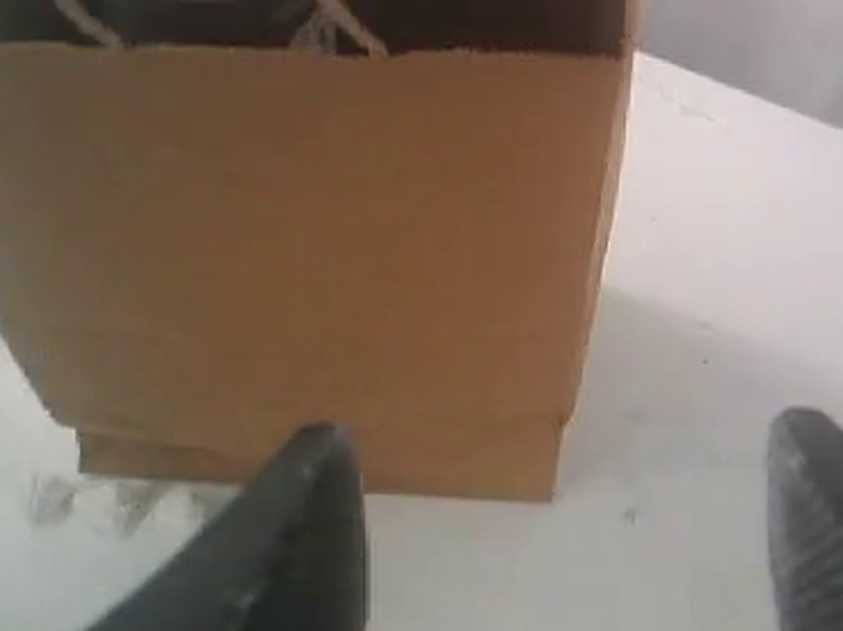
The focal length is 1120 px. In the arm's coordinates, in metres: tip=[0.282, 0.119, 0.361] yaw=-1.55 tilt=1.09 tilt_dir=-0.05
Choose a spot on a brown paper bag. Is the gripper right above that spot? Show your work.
Brown paper bag: pixel (222, 248)
Spot straight below the gripper: below the picture
Offset right in the picture ~ -0.076 m
Offset up in the picture ~ 0.175 m
Picture right, in the arm's axes = (cos(yaw), sin(yaw)) = (cos(-1.55), sin(-1.55)) = (0.021, -1.000)
Picture up, in the arm's axes = (-sin(yaw), cos(yaw)) = (1.000, 0.021)
Move = offset right * picture right + offset up * picture up = -0.076 * (0.021, -1.000) + 0.175 * (1.000, 0.021) = (0.173, 0.080) m
New position = tip + move = (0.282, 0.119) + (0.173, 0.080) = (0.455, 0.199) m
Length of the move = sqrt(0.173**2 + 0.080**2) = 0.191 m
Lined up (within 0.02 m)? 0.191 >= 0.02, so no
